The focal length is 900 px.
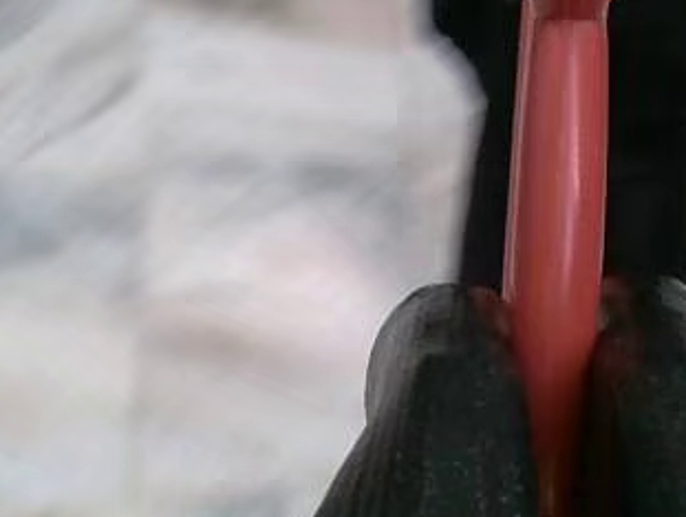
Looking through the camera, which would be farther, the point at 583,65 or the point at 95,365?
the point at 95,365

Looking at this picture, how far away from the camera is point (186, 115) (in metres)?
0.98

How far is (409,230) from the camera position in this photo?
0.92 meters

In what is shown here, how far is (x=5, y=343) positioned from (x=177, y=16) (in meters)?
0.40

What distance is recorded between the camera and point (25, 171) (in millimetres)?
958

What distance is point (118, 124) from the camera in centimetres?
97.5

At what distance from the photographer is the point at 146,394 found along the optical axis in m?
0.87

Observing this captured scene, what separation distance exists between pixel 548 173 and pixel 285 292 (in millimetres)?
818

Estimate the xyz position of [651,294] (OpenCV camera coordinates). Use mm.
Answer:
(30, 4, 82)

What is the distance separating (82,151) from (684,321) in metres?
0.94

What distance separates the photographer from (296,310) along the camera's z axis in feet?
2.93

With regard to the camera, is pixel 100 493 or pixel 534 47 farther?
pixel 100 493

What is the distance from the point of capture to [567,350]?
80mm

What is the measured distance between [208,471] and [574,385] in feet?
2.62

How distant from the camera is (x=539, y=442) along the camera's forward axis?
79mm

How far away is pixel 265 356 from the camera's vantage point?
34.59 inches

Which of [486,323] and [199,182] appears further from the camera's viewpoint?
[199,182]

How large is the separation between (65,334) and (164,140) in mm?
224

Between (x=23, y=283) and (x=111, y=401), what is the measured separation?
0.15 meters

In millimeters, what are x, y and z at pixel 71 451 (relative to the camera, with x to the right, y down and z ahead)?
(-244, 177, 853)

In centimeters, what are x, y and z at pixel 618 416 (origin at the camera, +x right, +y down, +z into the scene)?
(2.1, 1.2, 6.6)
